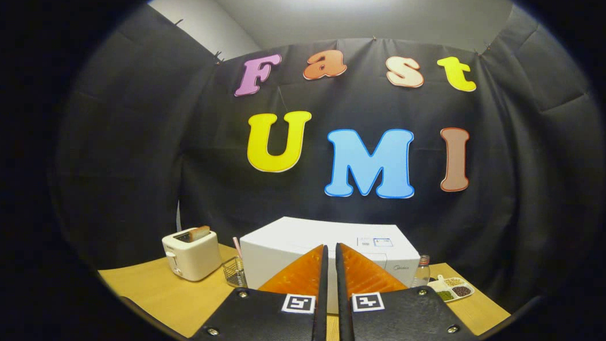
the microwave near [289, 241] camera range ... 39.8 cm
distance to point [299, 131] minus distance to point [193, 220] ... -13.6 cm
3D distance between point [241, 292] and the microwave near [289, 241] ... 34.7 cm
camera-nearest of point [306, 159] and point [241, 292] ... point [241, 292]
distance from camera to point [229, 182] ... 83.8 cm
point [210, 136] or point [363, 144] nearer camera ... point [363, 144]
